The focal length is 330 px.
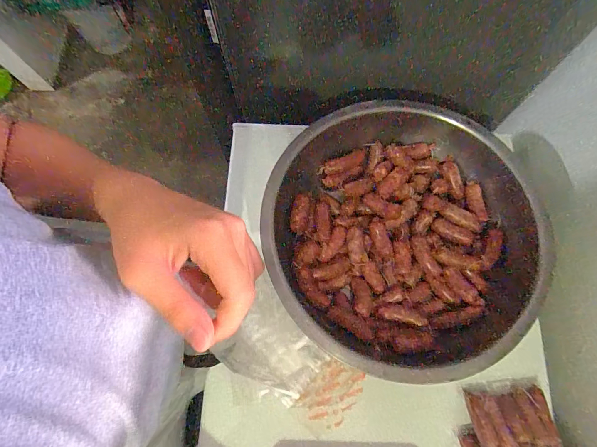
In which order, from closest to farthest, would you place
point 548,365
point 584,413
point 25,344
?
point 25,344 → point 584,413 → point 548,365

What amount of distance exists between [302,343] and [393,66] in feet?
1.618

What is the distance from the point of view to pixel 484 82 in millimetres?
560

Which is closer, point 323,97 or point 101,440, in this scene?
point 101,440

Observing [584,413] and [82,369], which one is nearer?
[82,369]

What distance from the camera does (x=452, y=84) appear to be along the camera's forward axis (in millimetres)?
564

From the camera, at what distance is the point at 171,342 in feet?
1.348

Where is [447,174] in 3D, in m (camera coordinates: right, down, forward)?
(0.282, -0.093, 0.625)

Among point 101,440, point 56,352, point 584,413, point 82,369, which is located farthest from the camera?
point 584,413

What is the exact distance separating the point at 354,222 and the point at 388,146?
0.537ft

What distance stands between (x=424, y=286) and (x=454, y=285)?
0.160 feet

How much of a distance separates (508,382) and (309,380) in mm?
342

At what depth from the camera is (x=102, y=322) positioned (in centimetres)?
26.8

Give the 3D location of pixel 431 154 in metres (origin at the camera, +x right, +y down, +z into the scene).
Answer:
(0.253, -0.132, 0.627)

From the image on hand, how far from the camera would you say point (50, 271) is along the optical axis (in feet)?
0.742

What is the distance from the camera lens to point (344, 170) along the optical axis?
0.641 meters

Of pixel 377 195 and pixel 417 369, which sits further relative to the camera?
pixel 377 195

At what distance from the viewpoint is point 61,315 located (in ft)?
0.739

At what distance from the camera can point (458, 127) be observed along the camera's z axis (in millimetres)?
608

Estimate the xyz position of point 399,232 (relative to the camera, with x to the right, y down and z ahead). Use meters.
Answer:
(0.186, 0.016, 0.606)

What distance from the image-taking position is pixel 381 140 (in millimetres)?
634

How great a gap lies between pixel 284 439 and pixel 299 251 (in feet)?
1.050

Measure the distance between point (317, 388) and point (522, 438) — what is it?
318mm
